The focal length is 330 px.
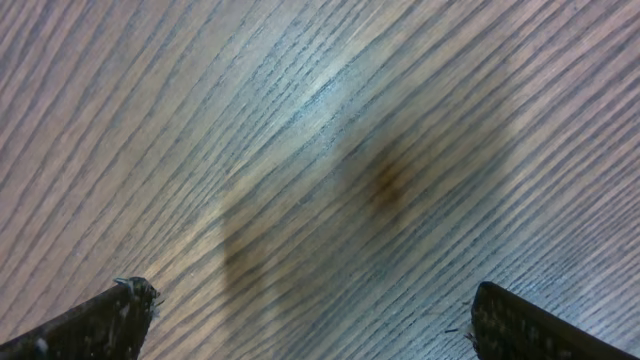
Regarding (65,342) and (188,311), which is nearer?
(65,342)

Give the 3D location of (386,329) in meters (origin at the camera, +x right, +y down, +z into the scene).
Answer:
(0.031, 0.067, 0.143)

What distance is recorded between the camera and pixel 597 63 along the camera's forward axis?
12.0 cm

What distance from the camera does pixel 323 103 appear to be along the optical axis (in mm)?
136

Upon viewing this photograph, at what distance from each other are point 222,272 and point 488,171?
0.12 metres

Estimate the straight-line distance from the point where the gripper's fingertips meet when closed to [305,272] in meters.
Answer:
0.05

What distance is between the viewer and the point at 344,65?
0.13m

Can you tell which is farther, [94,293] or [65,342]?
[94,293]

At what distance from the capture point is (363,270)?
0.14 metres

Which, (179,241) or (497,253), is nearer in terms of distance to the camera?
(497,253)

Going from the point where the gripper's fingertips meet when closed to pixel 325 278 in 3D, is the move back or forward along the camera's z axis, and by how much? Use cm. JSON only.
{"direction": "forward", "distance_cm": 4.9}

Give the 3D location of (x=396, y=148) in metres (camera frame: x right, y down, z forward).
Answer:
(0.033, -0.012, 0.134)

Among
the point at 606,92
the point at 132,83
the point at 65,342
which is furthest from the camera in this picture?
the point at 132,83

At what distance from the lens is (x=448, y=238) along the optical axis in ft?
0.44

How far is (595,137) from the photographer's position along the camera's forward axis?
12.2cm

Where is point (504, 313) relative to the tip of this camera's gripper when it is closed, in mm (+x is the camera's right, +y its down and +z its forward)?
(47, -2, -15)

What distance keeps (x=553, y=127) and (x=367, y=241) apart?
85mm

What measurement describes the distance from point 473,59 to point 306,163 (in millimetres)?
78

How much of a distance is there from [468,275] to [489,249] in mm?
14

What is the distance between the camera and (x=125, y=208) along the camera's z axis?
0.15m

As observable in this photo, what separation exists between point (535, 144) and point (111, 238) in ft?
0.64

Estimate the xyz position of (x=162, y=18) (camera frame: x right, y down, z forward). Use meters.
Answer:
(-0.069, -0.071, 0.143)

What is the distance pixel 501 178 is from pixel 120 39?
0.18 metres

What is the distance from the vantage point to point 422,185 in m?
0.13

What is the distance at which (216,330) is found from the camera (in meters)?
0.15

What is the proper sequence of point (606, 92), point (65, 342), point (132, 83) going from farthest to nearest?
point (132, 83)
point (606, 92)
point (65, 342)

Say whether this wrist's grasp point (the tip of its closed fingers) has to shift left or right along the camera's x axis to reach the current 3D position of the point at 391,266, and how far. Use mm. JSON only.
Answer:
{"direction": "right", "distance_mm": 32}
